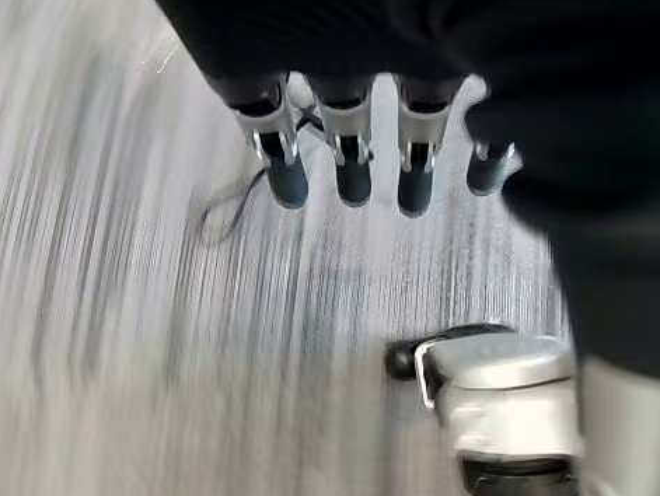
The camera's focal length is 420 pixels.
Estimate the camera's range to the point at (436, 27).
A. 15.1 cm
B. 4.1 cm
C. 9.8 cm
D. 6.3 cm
D.
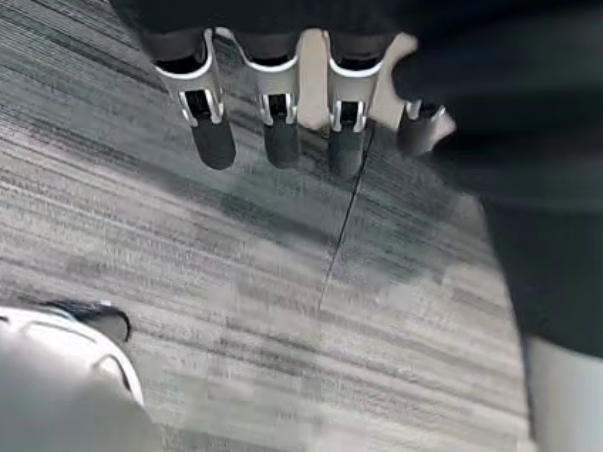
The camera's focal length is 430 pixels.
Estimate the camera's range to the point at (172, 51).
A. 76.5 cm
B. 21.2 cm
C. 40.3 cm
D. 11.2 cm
D.
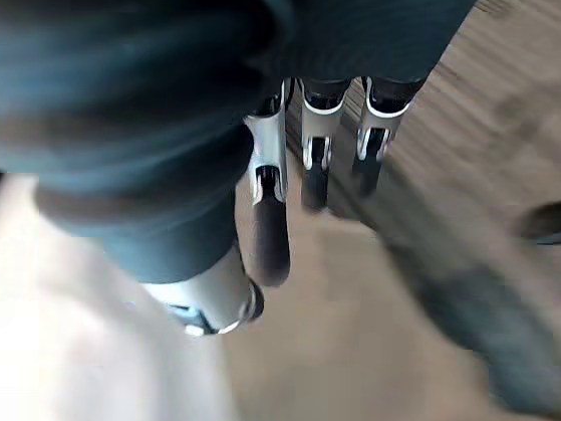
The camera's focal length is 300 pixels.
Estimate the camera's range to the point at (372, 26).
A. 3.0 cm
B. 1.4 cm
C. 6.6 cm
C.
